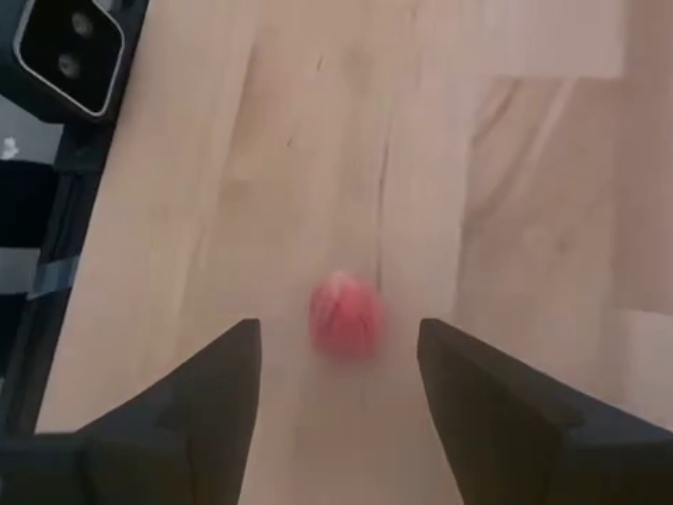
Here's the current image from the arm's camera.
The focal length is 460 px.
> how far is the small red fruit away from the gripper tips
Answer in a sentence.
The separation between the fingertips and the small red fruit measures 3.7 cm.
